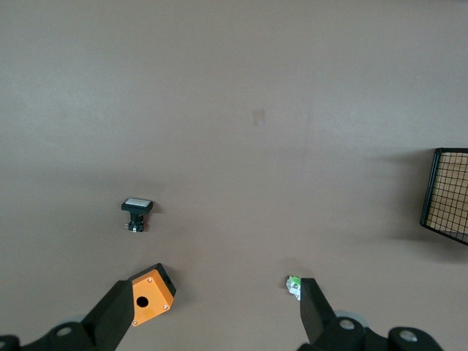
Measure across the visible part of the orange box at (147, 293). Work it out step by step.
Actual span ~ 8.4 cm
Edge pixels: (137, 274), (158, 315)
Apparent span = sqrt((158 - 137)**2 + (315 - 274)**2) = 46 px
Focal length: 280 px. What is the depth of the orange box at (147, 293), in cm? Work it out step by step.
Distance from the camera = focal length * actual span / apparent span = 280 * 8.4 / 46 = 51.1 cm
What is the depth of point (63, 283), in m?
0.568
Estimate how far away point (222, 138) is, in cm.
53.5
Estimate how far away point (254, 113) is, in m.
0.530
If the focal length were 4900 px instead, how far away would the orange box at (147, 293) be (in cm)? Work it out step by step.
Distance from the camera = focal length * actual span / apparent span = 4900 * 8.4 / 46 = 894.8 cm
